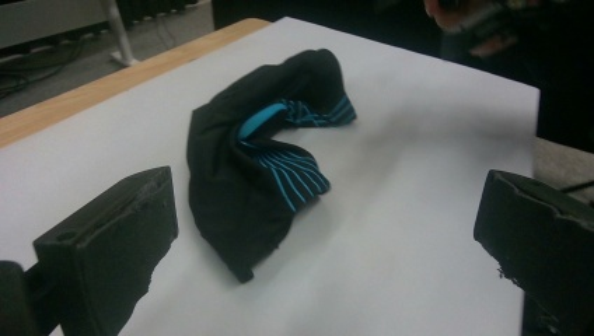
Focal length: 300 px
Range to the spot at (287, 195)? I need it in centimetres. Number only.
23.4
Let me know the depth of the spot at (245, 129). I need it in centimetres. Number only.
29.7
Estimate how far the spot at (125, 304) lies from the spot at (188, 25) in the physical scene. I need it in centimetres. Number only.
249.4
